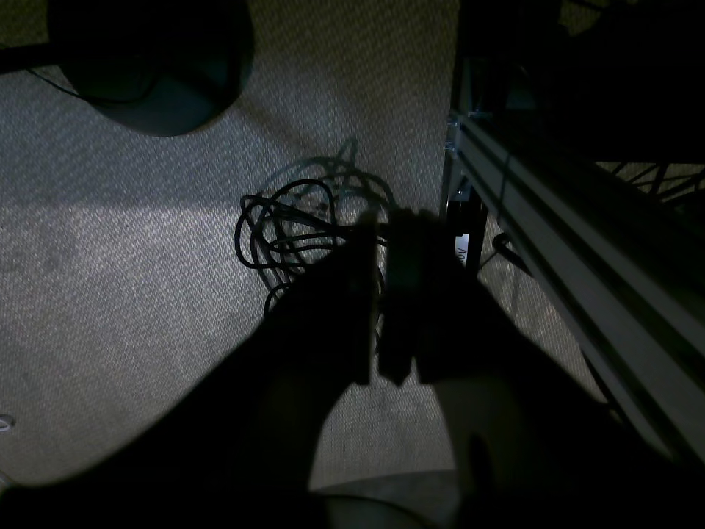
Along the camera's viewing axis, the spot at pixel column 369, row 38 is 52 cm out.
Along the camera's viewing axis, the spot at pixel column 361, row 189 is 62 cm out.
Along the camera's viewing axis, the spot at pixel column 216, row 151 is 62 cm out.
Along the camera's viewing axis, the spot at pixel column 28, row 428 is 100 cm out.
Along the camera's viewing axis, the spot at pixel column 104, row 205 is 69 cm out.
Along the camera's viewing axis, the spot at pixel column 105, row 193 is 68 cm out.
